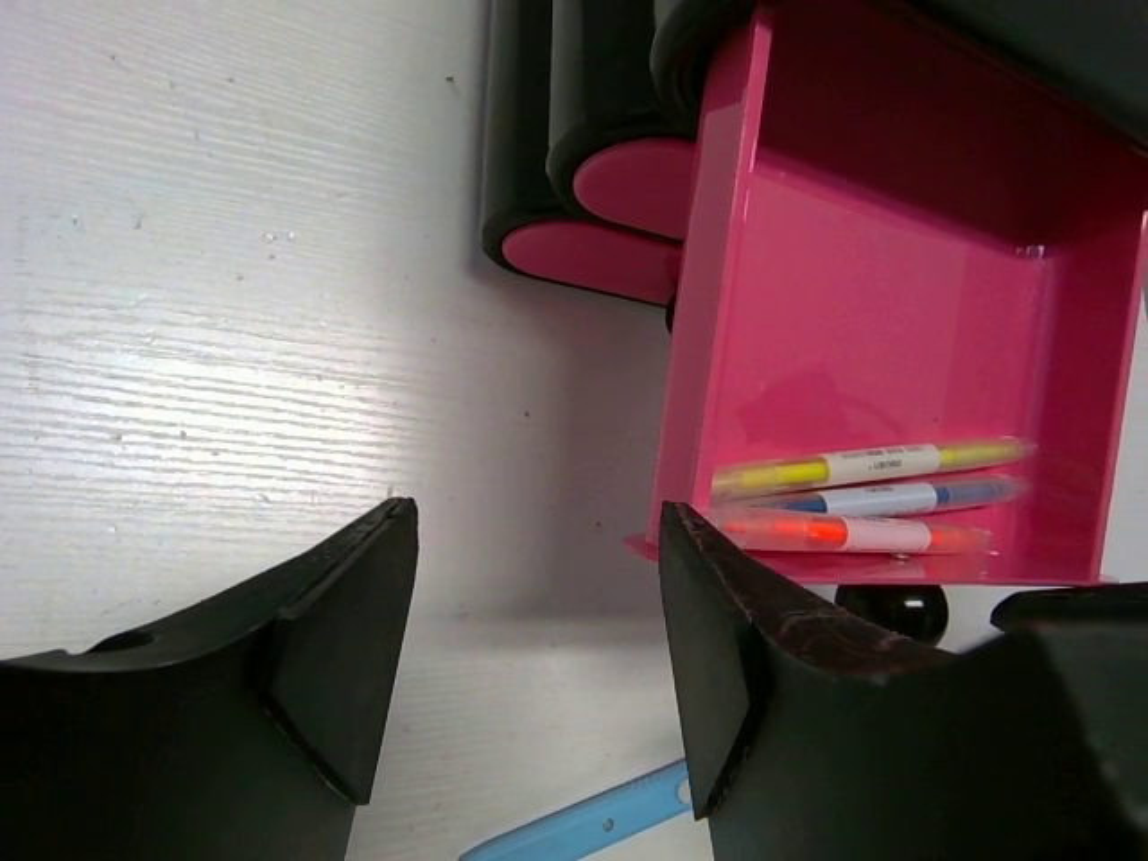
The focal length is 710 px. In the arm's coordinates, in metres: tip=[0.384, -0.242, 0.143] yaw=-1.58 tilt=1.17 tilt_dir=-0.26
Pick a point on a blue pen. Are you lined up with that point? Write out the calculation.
Blue pen: pixel (596, 824)
Spot straight below the gripper: (374, 548)
Gap right in the image: about 0.092 m
Gap up in the image: about -0.106 m
Image right, in the arm's axes = (cos(yaw), sin(yaw)) = (cos(-1.58), sin(-1.58)) = (-0.009, -1.000)
Image up, in the arm's axes = (-sin(yaw), cos(yaw)) = (1.000, -0.009)
Move = gap right * image right + gap up * image up = 0.092 * (-0.009, -1.000) + (-0.106) * (1.000, -0.009) = (-0.107, -0.091) m
New position = tip + move = (0.384, -0.242) + (-0.107, -0.091) = (0.277, -0.333) m
Distance to move = sqrt((-0.107)^2 + (-0.091)^2) = 0.140 m
Lined up (within 0.02 m)? 0.140 >= 0.02, so no
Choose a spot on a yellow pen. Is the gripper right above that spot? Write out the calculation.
Yellow pen: pixel (899, 461)
Spot straight below the gripper: (374, 548)
Gap right in the image: about 0.126 m
Gap up in the image: about 0.023 m
Image right, in the arm's axes = (cos(yaw), sin(yaw)) = (cos(-1.58), sin(-1.58)) = (-0.009, -1.000)
Image up, in the arm's axes = (-sin(yaw), cos(yaw)) = (1.000, -0.009)
Move = gap right * image right + gap up * image up = 0.126 * (-0.009, -1.000) + 0.023 * (1.000, -0.009) = (0.022, -0.126) m
New position = tip + move = (0.384, -0.242) + (0.022, -0.126) = (0.406, -0.368) m
Distance to move = sqrt(0.022^2 + (-0.126)^2) = 0.128 m
Lined up (within 0.02 m)? 0.128 >= 0.02, so no
